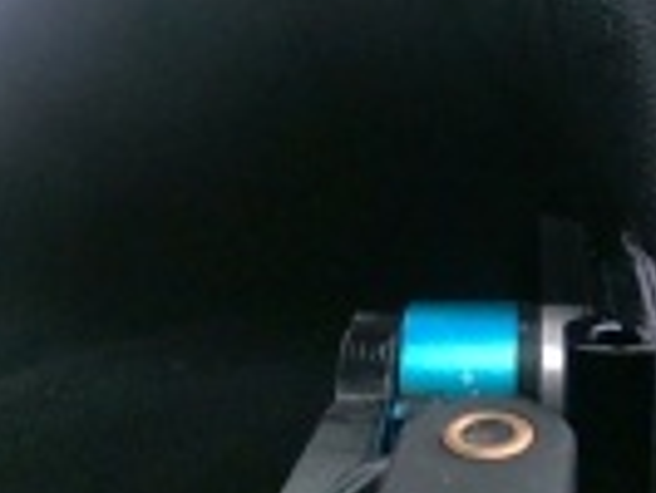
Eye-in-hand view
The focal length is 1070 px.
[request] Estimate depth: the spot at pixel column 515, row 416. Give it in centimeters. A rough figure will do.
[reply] 7 centimeters
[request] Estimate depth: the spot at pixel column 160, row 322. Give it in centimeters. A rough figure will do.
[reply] 12 centimeters
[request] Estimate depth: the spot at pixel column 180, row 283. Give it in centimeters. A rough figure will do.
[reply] 12 centimeters
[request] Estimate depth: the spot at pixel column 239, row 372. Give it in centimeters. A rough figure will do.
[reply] 12 centimeters
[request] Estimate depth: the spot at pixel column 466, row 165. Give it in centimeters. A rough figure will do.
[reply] 10 centimeters
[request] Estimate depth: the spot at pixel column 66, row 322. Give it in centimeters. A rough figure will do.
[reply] 13 centimeters
